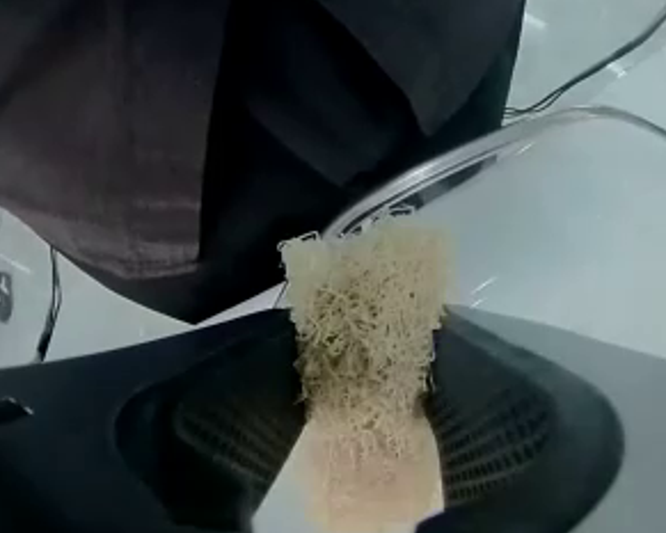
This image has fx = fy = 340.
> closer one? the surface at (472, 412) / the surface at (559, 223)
surface at (472, 412)
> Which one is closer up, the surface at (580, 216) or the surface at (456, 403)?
surface at (456, 403)
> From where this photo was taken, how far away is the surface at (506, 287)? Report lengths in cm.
18.6
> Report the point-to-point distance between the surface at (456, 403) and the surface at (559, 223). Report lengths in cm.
14.0
